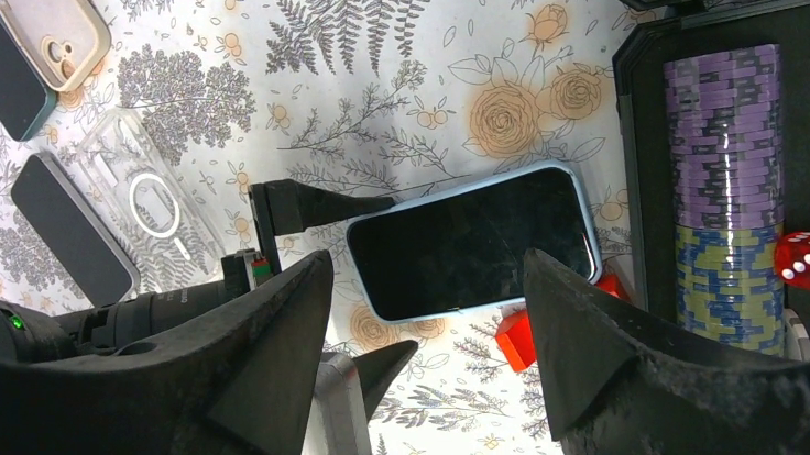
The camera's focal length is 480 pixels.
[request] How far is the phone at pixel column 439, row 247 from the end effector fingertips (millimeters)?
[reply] About 143 mm from the phone at pixel column 439, row 247.
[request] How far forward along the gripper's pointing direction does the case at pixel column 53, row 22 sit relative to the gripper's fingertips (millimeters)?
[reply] Looks like 266 mm.
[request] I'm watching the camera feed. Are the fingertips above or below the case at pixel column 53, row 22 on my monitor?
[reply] The fingertips appear below the case at pixel column 53, row 22 in the 2D image.
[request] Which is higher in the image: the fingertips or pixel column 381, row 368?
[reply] The fingertips are higher in the image.
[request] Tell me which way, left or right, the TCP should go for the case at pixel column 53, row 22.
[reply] From what I can see, left.
